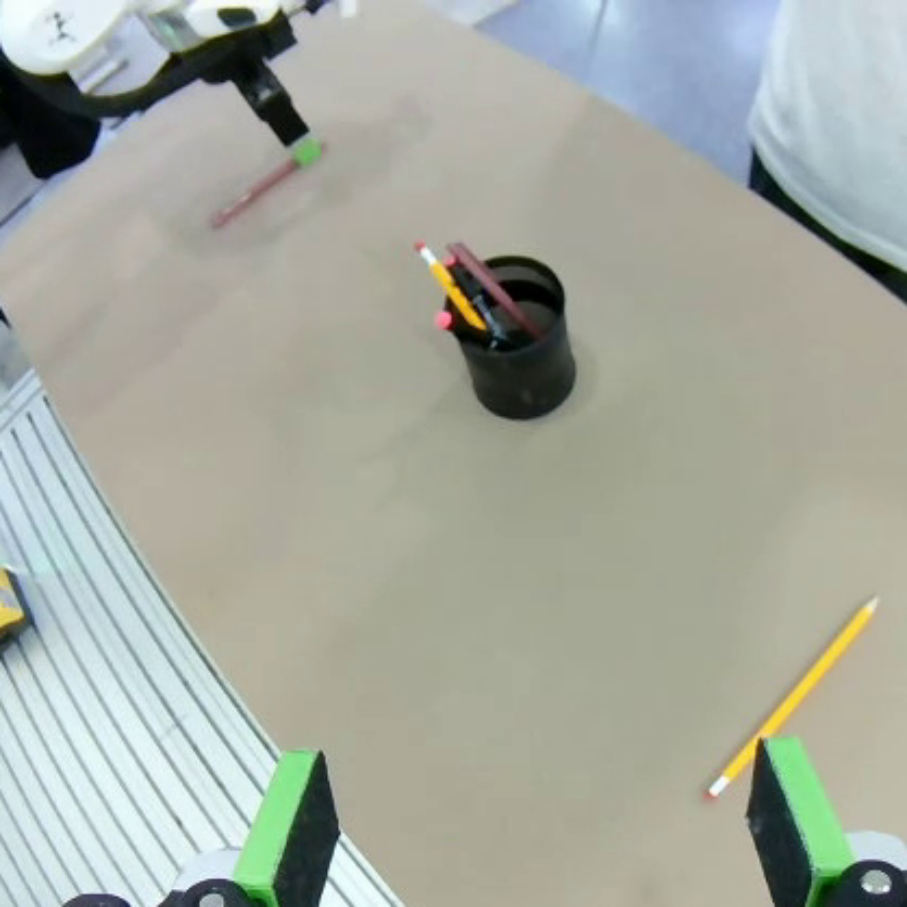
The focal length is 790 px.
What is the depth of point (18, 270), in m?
0.736
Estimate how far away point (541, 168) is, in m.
0.676
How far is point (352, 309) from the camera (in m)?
0.650
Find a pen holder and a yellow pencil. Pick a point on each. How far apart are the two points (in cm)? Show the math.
Pen holder: pixel (521, 374), depth ≈ 53.4 cm
Yellow pencil: pixel (860, 619), depth ≈ 51.5 cm
Offset in the image plane ≈ 29.0 cm
Depth offset = 53.4 − 51.5 = 1.9 cm
Distance = √(offset in the image plane² + depth offset²) = √(29.0² + 1.9²) = 29.1 cm
